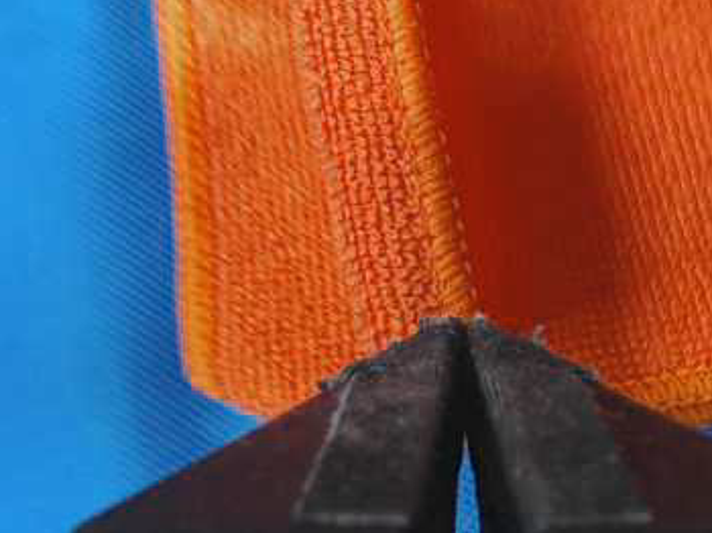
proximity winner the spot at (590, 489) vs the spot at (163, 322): spot at (590, 489)
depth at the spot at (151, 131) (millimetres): 233
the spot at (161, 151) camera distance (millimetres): 231
